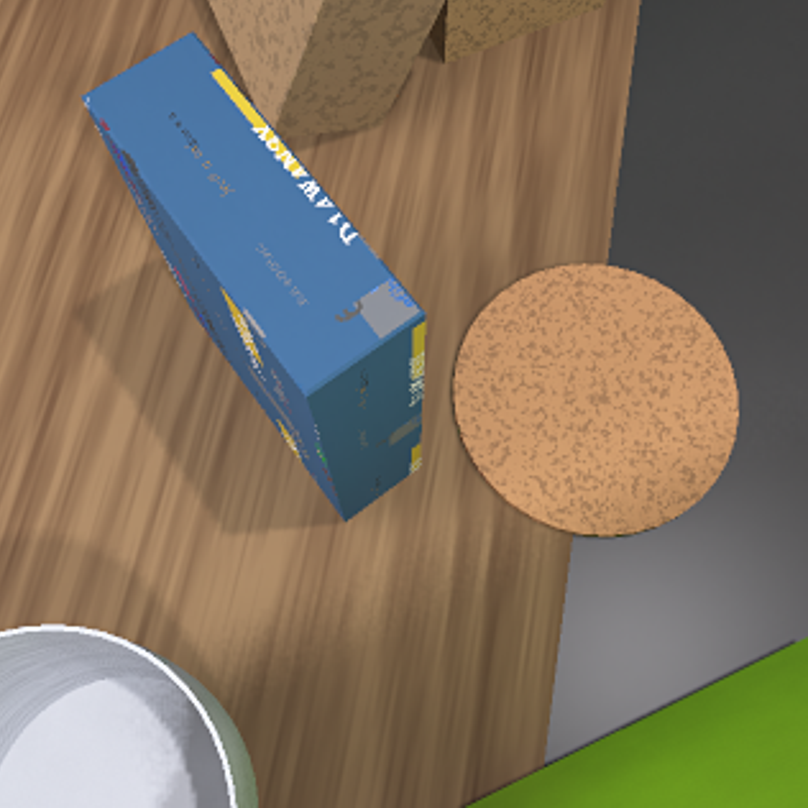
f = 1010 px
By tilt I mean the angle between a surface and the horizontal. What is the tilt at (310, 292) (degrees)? 0°
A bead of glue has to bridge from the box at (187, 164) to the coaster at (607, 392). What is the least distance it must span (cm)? 1.6 cm
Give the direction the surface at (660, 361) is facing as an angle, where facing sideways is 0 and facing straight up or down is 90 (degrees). 90°
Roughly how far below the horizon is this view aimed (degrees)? 73°
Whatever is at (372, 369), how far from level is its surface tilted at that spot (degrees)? 90°
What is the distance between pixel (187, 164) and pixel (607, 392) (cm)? 16.9 cm
